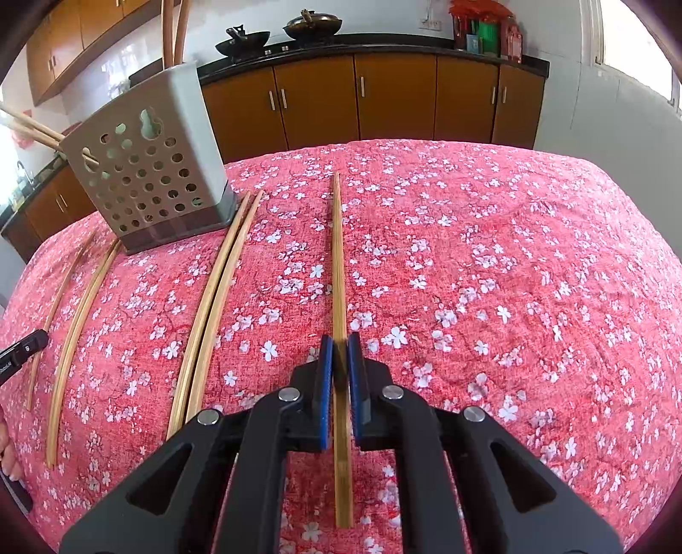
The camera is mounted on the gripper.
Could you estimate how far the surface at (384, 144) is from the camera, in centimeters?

29.5 cm.

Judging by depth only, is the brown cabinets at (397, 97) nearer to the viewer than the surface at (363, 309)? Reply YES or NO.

NO.

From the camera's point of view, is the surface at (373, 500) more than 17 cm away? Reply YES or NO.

NO.

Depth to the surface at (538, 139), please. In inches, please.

45.9 in.

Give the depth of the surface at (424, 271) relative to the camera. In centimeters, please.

15.9 cm.

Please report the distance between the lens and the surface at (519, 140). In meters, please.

1.220 m.

